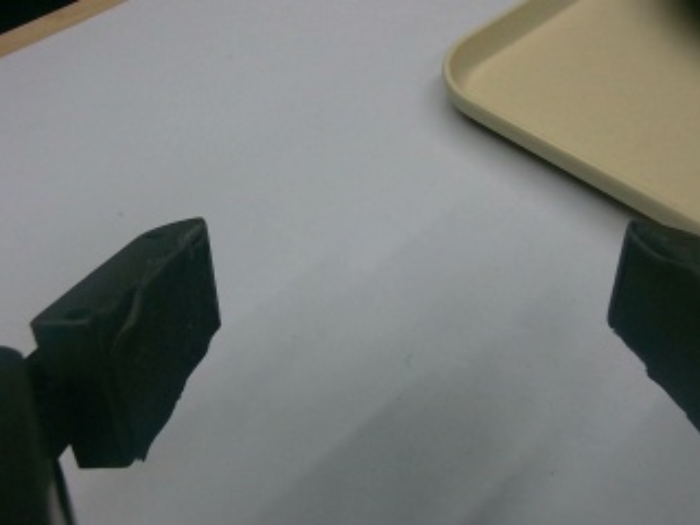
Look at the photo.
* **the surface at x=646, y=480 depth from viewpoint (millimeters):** 107
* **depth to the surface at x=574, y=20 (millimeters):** 229
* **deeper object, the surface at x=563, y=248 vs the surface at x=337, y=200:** surface at x=337, y=200
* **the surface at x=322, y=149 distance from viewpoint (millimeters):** 203
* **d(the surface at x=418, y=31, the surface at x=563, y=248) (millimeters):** 160
